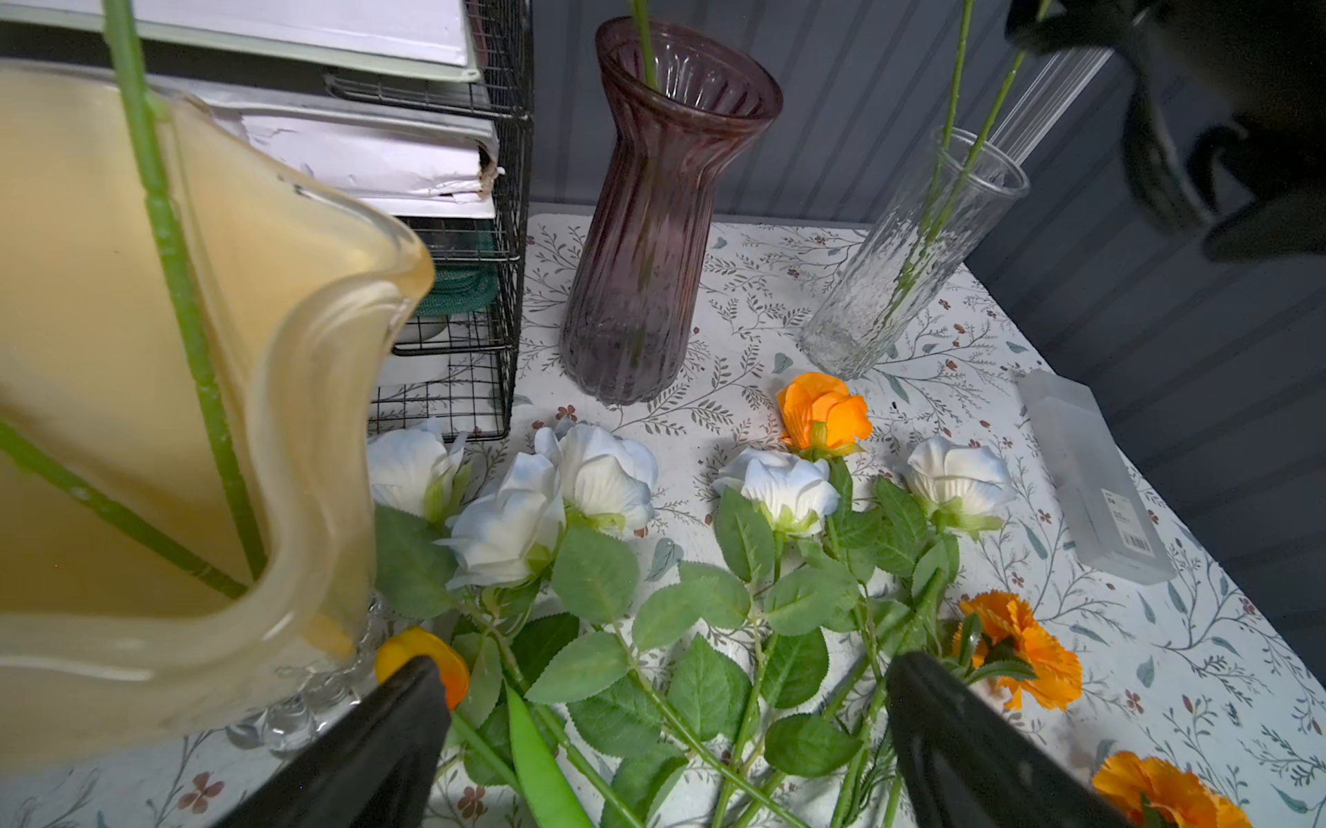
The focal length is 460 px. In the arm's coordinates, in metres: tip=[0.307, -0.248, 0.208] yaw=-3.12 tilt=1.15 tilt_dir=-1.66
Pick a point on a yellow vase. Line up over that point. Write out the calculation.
Yellow vase: pixel (135, 657)
Spot straight below the gripper: (575, 750)
Error right in the picture ≈ -0.074 m
Error up in the picture ≈ -0.005 m, ignoring height (the point only appears above the landing spot because of the viewpoint)
Picture right, in the arm's axes = (cos(yaw), sin(yaw)) = (cos(-3.12), sin(-3.12)) = (-1.000, -0.022)
Picture up, in the arm's axes = (-sin(yaw), cos(yaw)) = (0.022, -1.000)
Move = error right × picture right + error up × picture up = -0.074 × (-1.000, -0.022) + (-0.005) × (0.022, -1.000) = (0.074, 0.007) m
New position = tip + move = (0.307, -0.248) + (0.074, 0.007) = (0.381, -0.241) m
Length of the move = √(0.074² + 0.007²) = 0.074 m
Lined up to begin with (within 0.02 m)? 0.074 ≥ 0.02, so no
